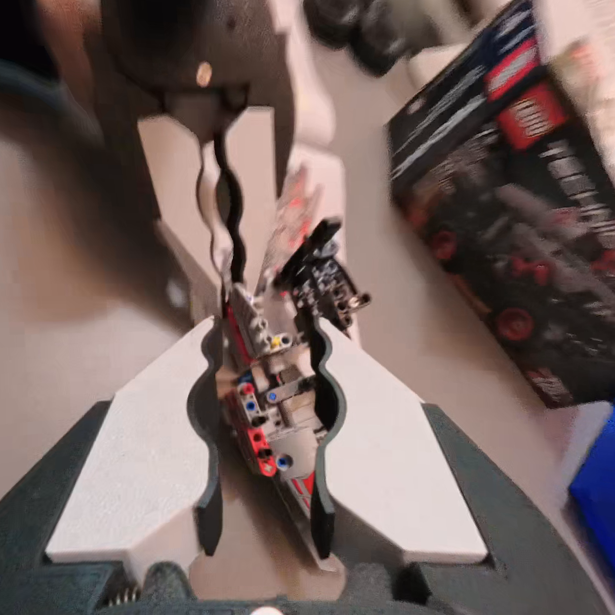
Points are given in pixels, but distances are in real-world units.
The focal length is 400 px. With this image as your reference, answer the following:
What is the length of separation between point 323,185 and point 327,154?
53 mm

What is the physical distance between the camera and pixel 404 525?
65mm

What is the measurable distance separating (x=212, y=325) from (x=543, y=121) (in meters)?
0.290

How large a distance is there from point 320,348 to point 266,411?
0.304 ft

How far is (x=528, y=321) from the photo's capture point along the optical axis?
14.92 inches

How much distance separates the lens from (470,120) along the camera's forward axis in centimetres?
33.4

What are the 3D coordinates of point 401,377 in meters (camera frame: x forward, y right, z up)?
(0.320, 0.072, -0.058)

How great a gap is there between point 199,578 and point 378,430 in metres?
0.169

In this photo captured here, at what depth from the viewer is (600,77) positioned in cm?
32.8

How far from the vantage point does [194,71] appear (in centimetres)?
17.9

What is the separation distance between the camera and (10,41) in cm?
21.3

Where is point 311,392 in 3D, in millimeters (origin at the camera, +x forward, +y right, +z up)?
(217, 1, -49)

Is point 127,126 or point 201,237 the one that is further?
point 201,237

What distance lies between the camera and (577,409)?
1.452ft

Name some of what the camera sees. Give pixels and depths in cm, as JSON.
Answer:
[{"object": "model", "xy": [269, 395], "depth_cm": 20.2}]

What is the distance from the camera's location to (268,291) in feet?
0.898
